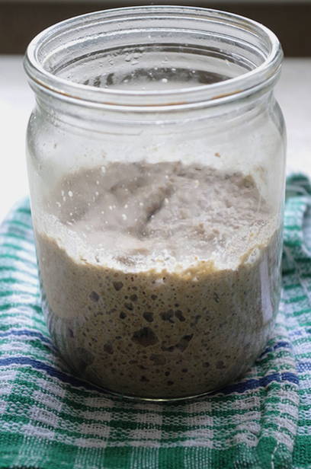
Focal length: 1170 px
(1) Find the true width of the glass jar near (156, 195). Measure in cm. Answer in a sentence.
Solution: Width-wise, the glass jar near (156, 195) comes in at 8.5 cm.
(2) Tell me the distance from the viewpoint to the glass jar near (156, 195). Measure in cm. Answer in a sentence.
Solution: The glass jar near (156, 195) is at a depth of 40.0 cm.
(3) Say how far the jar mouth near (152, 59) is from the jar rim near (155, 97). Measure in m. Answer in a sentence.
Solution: In the real scene, the jar mouth near (152, 59) and the jar rim near (155, 97) are separated by 0.094 m, point to point.
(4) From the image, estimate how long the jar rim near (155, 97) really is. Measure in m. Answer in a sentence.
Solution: Judging from the image, the jar rim near (155, 97) is about 0.082 m long.
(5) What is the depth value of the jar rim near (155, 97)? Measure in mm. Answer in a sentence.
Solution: Relative to the camera, the jar rim near (155, 97) sits at a depth of 362 mm.
